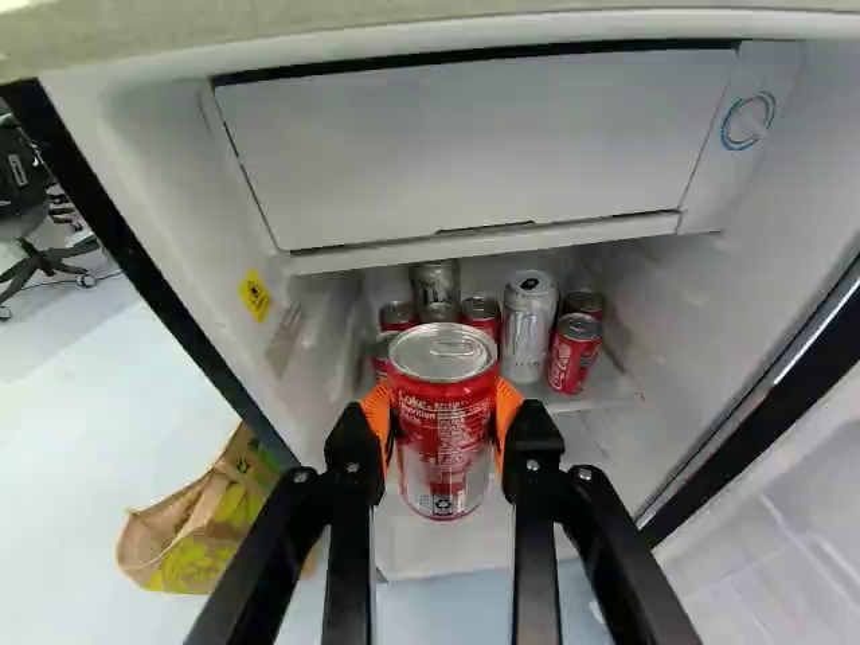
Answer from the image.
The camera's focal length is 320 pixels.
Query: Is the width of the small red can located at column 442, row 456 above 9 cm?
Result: no
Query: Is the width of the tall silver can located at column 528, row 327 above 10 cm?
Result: no
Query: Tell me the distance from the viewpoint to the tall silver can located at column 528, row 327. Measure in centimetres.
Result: 39.6 cm
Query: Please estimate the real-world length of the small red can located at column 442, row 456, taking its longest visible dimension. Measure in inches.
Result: 4.4 in
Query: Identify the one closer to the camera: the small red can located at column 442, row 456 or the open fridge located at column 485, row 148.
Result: the small red can
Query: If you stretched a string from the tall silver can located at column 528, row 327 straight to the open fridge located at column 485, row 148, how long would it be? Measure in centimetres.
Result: 22.7 cm
